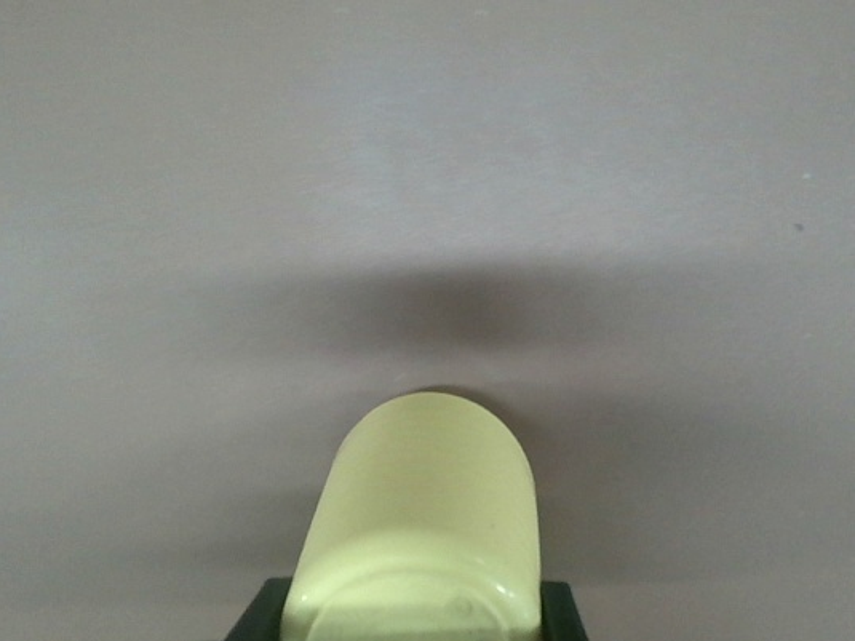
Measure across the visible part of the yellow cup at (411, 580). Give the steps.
Physical size: about 5.2 cm
Edge pixels: (294, 580), (539, 580)
Size in the image = 539 - 294 = 245 px
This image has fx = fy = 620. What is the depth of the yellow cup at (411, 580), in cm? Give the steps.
Distance = focal length * physical size / size in the image = 620 * 5.2 / 245 = 13.2 cm
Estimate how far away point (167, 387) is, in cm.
22.2
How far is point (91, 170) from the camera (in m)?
0.209
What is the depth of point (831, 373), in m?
0.215
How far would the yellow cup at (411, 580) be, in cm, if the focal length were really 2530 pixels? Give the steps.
Distance = focal length * physical size / size in the image = 2530 * 5.2 / 245 = 53.7 cm
